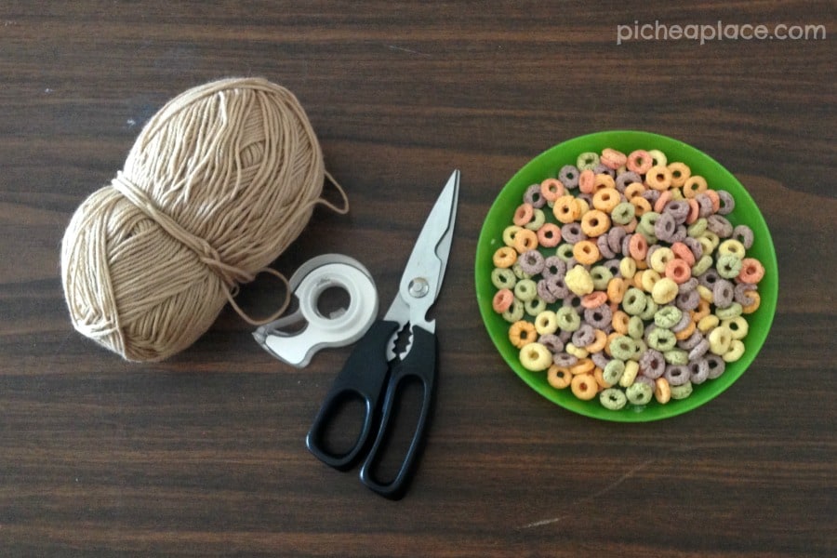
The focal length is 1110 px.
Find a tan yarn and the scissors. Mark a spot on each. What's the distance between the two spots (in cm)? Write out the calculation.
Tan yarn: at (192, 218), depth ≈ 66.0 cm
Scissors: at (392, 365), depth ≈ 70.9 cm
Gap across the image ≈ 15.0 cm
Depth gap = 70.9 - 66.0 = 4.9 cm
Straight-line distance = √(gap across the image² + depth gap²) = √(15.0² + 4.9²) = 15.8 cm
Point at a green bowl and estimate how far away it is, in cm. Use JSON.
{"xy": [737, 218], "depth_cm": 71.1}
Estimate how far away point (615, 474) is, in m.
0.70
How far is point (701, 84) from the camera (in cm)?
74.4
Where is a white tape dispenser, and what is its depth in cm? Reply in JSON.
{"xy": [310, 317], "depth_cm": 71.8}
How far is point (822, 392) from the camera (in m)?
0.70
